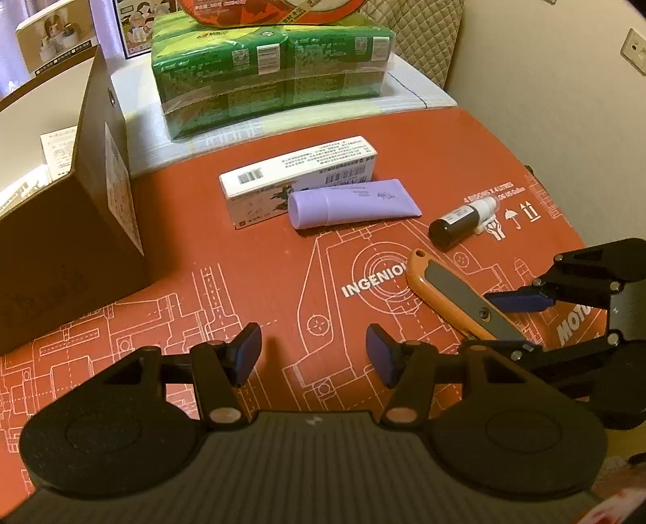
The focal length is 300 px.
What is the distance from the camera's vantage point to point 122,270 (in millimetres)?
174

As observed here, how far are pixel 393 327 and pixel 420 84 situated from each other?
1.245 feet

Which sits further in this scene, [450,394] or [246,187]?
[246,187]

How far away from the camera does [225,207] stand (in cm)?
24.5

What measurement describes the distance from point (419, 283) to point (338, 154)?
0.117 m

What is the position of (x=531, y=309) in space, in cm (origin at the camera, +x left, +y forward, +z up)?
(-15.4, 17.0, -3.8)

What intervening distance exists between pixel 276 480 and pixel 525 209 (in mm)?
346

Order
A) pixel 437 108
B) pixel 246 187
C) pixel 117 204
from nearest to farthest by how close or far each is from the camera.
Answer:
pixel 117 204
pixel 246 187
pixel 437 108

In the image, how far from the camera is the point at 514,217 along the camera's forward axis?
0.865 feet

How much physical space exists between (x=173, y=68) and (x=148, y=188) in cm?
11.7

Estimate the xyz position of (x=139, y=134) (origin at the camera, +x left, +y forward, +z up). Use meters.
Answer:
(0.205, 0.289, 0.143)

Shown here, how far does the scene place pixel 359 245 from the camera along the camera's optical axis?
233 millimetres

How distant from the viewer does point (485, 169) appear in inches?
11.74

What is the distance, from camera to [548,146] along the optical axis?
2.002 feet

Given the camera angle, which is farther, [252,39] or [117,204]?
[252,39]

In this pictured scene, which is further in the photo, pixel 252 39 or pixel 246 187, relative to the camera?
pixel 252 39

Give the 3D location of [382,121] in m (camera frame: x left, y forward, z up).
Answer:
(-0.081, 0.324, 0.159)

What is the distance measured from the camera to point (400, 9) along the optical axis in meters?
0.544

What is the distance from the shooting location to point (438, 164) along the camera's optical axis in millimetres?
293

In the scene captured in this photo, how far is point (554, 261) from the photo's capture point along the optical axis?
17.0 cm

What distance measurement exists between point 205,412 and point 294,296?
0.486 ft

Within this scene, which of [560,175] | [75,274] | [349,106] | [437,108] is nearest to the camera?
[75,274]

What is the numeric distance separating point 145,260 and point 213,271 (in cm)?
5.6
